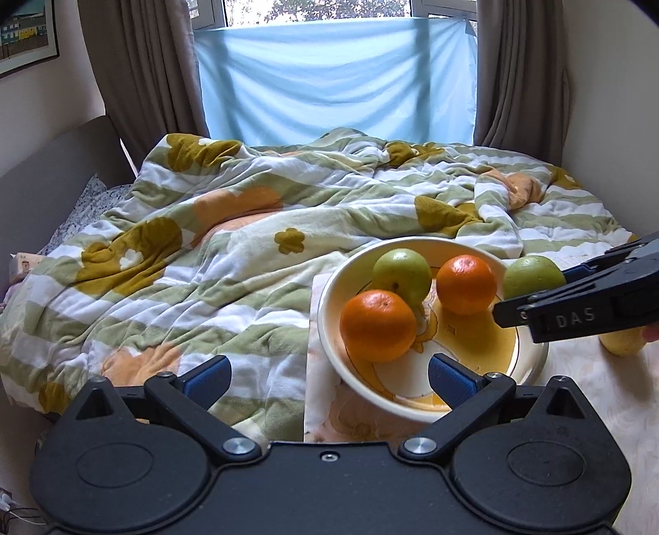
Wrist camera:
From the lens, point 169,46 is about eight hundred one millimetres away.
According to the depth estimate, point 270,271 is six hundred five millimetres from the camera.
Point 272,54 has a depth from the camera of one thousand thirty-four millimetres.
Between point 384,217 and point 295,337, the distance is three hundred fifty-four millimetres.
